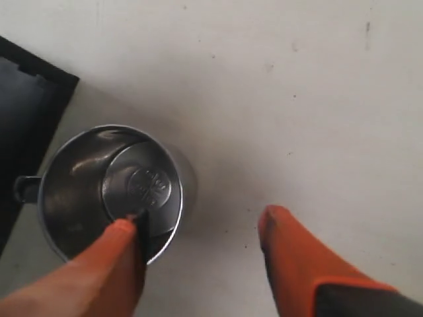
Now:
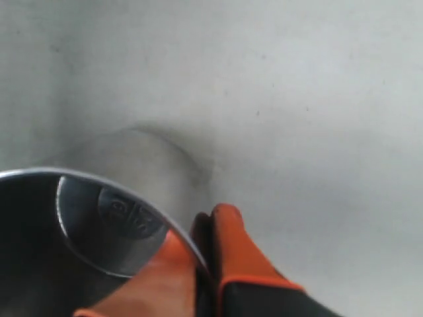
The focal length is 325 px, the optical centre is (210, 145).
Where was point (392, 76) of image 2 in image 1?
[322, 225]
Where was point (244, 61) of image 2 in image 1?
[236, 211]
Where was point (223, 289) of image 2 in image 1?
on the gripper
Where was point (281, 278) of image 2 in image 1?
on the gripper
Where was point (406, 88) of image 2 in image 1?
[331, 233]
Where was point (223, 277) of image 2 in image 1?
on the gripper
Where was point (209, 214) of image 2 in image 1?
on the gripper
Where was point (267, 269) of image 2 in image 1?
on the gripper
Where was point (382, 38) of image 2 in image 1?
[313, 204]
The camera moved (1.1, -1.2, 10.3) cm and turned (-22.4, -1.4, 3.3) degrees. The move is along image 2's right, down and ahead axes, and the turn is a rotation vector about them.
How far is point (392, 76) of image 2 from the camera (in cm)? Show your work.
Same point in image 1: (322, 225)
Lens distortion: small
With the camera's turn undone = (322, 225) rotated by (22.4, 1.4, -3.3) degrees = (330, 89)
Disparity in x = 330 − 392 = -62 px
Pixels from centre = 330 − 210 = 120 px
Depth = (focal length × move right − pixels from centre × move ahead) ÷ disparity = (325 × 1.1 − 120 × 10.3) ÷ (-62) = (357.5 − 1236) ÷ (-62) = -878.5 ÷ (-62) = 14.2 cm
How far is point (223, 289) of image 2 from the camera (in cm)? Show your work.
Same point in image 1: it moves with the camera, so can't triangulate
Depth ≈ 6.9 cm
